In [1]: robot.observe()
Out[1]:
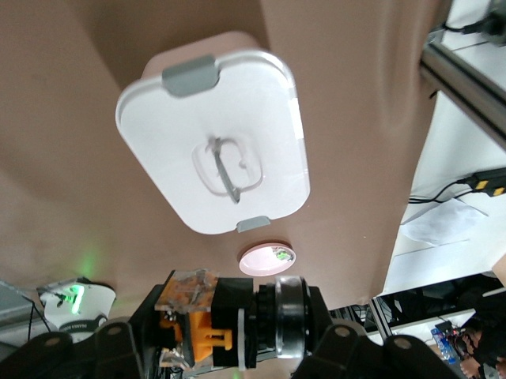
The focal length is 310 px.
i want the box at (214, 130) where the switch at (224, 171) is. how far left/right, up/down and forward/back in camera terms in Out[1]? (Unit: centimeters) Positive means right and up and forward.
[1.0, -5.2, 5.8]

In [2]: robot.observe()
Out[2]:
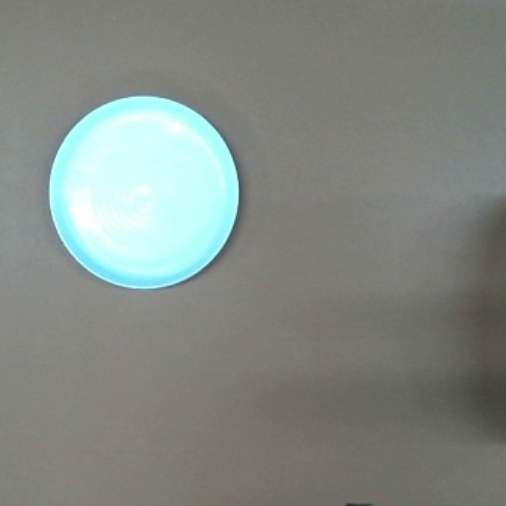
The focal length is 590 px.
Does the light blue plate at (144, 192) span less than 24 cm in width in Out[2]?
Yes.

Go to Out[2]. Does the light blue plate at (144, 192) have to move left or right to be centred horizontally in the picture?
right

